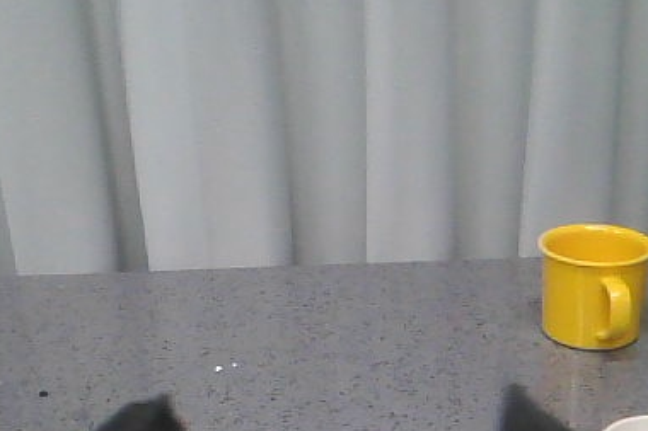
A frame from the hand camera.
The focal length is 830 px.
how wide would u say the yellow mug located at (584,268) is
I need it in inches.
approximately 2.7 in
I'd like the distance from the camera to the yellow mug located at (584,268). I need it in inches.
approximately 21.8 in
